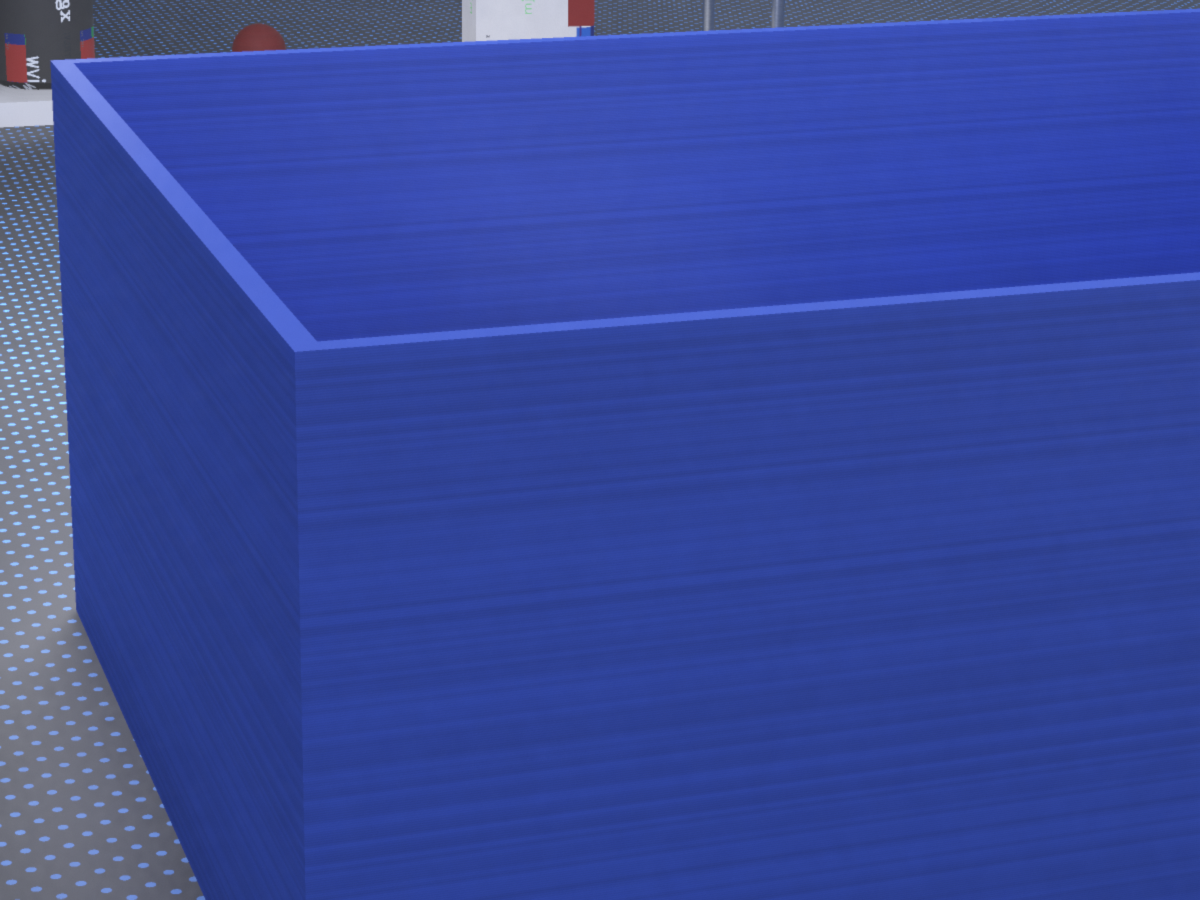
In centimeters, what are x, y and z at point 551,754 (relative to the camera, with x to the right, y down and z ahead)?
(-1.3, 8.1, 74.6)

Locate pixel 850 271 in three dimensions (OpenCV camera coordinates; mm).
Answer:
(105, -75, 1174)

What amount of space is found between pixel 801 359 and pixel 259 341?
141 mm

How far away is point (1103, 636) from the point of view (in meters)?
0.793

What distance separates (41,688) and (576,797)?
35.1cm

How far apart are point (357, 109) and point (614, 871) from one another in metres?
0.415

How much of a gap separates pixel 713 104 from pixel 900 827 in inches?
16.62

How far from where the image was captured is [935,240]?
3.881ft

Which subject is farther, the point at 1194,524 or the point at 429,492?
the point at 1194,524

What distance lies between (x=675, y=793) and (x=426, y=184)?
1.321 ft

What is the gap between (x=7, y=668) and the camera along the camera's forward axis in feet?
3.471

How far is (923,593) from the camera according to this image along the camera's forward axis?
2.521ft

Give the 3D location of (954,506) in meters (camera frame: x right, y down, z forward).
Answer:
(0.096, 0.015, 0.763)

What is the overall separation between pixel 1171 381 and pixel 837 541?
0.345ft

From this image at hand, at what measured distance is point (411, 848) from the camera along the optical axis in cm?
74.1

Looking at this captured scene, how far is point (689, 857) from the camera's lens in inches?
30.31

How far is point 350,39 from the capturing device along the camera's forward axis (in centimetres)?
233.4

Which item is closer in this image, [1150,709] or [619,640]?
[619,640]

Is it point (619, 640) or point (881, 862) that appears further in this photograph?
point (881, 862)

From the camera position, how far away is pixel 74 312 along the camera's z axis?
3.429 ft

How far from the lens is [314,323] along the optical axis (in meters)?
1.104
